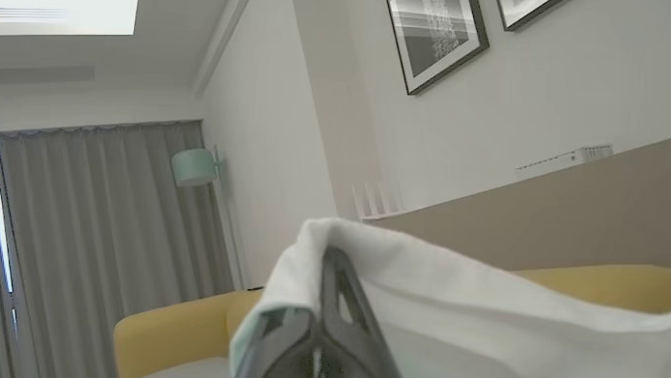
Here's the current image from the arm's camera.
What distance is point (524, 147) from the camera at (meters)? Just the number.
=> 1.461
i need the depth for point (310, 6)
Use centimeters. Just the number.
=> 214.2
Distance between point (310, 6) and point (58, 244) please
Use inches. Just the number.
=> 92.7
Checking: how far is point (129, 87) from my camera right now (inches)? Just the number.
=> 137.3
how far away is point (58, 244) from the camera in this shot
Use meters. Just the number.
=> 3.111
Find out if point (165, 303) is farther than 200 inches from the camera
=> nope
